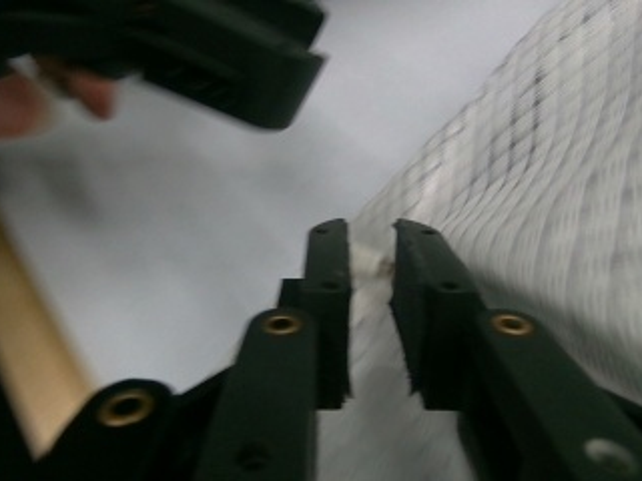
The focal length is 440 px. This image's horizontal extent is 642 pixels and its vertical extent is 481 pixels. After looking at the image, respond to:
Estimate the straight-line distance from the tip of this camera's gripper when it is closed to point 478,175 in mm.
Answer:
57

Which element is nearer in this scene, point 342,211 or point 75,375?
point 75,375

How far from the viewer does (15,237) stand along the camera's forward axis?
6.61 inches

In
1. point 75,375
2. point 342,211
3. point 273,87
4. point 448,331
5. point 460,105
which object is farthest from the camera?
point 460,105

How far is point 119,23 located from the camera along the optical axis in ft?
0.307

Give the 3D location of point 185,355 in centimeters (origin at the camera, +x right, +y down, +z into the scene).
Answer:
(-4.3, 3.7, 14.0)

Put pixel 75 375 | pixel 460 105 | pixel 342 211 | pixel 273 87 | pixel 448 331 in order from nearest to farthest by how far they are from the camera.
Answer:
pixel 448 331 < pixel 273 87 < pixel 75 375 < pixel 342 211 < pixel 460 105

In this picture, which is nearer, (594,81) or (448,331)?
(448,331)

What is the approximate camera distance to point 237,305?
0.149 m

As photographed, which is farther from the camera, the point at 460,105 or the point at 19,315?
the point at 460,105

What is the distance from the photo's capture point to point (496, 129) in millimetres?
142

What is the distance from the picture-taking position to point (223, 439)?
0.047 m

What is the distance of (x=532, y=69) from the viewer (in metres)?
0.140

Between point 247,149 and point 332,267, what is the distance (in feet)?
0.396

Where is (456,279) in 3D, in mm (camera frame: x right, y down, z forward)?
(24, 7, 77)

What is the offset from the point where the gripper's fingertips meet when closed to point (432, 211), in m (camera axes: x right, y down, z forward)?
(0.024, -0.016, 0.027)

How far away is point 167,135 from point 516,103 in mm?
144

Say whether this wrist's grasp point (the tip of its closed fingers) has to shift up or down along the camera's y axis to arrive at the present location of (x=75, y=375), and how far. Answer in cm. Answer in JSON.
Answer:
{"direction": "down", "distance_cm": 3.6}

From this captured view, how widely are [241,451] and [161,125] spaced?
7.24 inches

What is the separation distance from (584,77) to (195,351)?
156 millimetres

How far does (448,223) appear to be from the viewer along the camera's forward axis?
0.444 ft

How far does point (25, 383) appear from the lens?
0.140 metres

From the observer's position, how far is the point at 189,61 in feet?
0.316

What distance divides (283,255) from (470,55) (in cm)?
15.6

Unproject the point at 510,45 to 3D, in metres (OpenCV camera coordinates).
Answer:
(0.104, -0.107, 0.234)

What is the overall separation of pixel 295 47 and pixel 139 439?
86mm

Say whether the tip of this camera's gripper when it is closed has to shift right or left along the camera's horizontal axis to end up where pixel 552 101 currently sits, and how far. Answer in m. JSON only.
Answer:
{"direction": "right", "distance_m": 0.064}
